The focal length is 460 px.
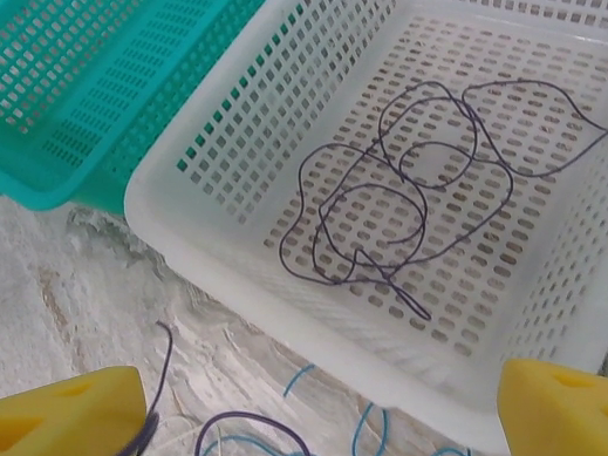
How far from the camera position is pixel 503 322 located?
0.280m

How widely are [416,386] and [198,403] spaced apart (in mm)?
189

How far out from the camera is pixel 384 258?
321mm

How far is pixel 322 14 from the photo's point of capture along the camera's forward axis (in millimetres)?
349

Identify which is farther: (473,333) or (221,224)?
(221,224)

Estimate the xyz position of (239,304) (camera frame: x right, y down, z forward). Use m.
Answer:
(-0.032, 0.038, 0.230)

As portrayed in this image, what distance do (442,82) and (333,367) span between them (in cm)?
26.5

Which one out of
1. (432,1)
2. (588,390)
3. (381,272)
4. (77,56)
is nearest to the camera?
(588,390)

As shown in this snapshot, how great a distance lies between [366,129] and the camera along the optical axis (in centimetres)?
37.1

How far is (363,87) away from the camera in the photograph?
15.38 inches

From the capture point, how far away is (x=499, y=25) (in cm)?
37.4

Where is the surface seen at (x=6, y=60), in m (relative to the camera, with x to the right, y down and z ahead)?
(-0.295, -0.166, 0.451)

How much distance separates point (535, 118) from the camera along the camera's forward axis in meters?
0.330

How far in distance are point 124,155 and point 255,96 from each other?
0.104m

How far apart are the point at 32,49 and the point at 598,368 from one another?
542mm

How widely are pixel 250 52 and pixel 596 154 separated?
0.241 m

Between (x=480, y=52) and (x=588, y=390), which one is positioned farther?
(x=480, y=52)

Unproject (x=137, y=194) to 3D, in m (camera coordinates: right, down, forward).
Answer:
(-0.101, -0.021, 0.279)

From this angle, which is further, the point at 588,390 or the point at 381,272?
the point at 381,272

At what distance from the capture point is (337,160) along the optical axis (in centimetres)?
36.7

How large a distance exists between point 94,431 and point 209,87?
10.13 inches

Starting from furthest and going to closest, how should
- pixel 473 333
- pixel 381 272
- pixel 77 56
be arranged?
1. pixel 77 56
2. pixel 381 272
3. pixel 473 333

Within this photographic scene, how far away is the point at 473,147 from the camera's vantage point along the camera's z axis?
33.5 centimetres
